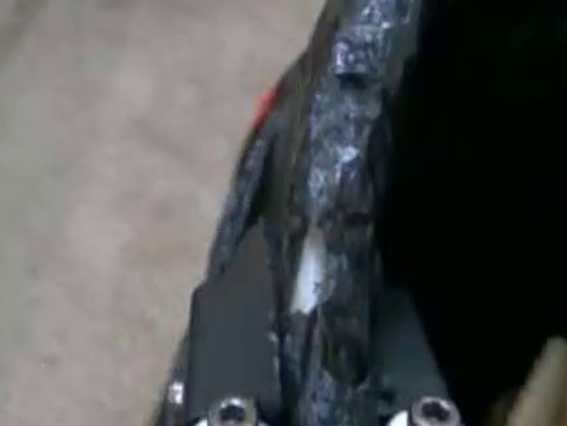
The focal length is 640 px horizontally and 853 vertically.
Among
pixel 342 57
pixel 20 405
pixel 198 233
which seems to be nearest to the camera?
pixel 342 57

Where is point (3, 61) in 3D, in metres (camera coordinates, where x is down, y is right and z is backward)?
(-0.151, -0.373, -0.828)

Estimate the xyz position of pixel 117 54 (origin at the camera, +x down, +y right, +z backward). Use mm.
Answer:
(-168, -235, -896)

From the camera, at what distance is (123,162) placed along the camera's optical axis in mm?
733

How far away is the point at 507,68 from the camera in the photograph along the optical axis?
186 mm

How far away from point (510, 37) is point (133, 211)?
55.0cm

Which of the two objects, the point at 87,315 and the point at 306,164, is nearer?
the point at 306,164

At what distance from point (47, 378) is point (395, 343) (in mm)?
466

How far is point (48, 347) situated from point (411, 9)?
485mm

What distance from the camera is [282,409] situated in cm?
9.7

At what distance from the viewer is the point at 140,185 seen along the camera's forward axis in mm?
713

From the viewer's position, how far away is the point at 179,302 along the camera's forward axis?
0.606 metres

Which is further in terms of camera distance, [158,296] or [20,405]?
[158,296]

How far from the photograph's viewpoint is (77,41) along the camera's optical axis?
35.49 inches

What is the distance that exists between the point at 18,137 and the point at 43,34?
210 millimetres

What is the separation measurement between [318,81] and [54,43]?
0.848 meters

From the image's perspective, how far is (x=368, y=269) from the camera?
107 mm

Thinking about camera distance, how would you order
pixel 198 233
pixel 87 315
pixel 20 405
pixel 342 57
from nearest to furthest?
pixel 342 57
pixel 20 405
pixel 87 315
pixel 198 233

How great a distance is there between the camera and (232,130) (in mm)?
823

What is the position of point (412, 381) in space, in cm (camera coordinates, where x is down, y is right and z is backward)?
(2.0, 2.1, -10.4)

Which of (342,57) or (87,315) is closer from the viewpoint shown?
(342,57)

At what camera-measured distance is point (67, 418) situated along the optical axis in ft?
1.620

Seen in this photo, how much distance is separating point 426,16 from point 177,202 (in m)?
0.591
